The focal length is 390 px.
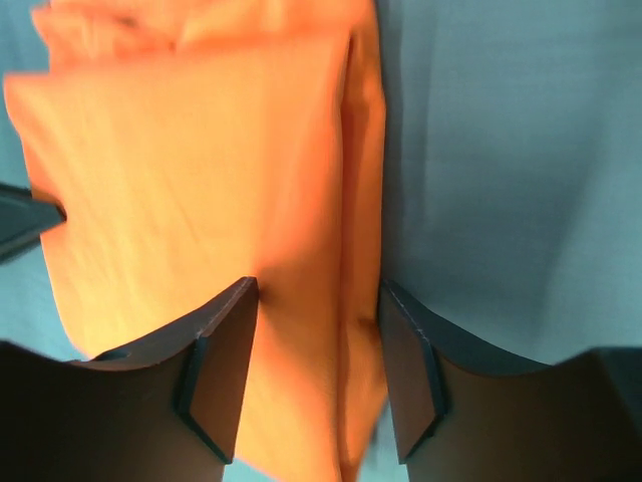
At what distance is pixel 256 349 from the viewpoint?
171 mm

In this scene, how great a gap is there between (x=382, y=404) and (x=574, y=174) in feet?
0.35

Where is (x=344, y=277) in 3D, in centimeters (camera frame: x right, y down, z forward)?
(0.8, 1.3, 14.2)

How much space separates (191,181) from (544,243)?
5.77 inches

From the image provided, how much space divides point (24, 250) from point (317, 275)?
8.56 inches

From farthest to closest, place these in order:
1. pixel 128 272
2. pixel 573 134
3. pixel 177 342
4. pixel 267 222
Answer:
1. pixel 128 272
2. pixel 267 222
3. pixel 573 134
4. pixel 177 342

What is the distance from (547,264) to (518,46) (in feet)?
0.21

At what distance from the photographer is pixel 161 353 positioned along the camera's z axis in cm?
7.5

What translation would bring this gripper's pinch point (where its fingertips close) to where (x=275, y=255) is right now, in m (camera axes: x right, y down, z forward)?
(-0.015, -0.012, 0.002)

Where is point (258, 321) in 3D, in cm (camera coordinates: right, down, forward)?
(-2.7, 3.4, 16.6)

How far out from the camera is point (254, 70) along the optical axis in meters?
0.15

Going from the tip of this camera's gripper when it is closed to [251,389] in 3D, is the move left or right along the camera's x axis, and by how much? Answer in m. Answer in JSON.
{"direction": "left", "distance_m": 0.030}

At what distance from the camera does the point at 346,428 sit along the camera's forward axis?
15.4 centimetres

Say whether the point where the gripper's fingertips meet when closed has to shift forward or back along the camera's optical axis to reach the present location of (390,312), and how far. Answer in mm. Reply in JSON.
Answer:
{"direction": "back", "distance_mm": 26}

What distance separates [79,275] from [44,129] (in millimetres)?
97

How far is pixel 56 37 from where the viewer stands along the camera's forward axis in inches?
8.90

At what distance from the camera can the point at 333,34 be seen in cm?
12.6

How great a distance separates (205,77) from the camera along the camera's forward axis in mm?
162

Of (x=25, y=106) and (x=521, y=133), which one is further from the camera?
(x=25, y=106)

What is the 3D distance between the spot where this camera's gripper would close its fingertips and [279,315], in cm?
2.0

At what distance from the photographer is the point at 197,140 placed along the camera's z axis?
17.4 centimetres

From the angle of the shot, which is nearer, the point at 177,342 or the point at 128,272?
the point at 177,342

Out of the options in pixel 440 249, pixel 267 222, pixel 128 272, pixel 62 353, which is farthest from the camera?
pixel 62 353

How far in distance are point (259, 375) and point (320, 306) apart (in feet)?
0.18

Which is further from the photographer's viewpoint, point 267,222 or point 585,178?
point 267,222

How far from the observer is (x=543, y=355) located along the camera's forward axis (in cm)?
12.5

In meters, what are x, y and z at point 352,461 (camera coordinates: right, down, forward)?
(0.012, 0.090, 0.160)
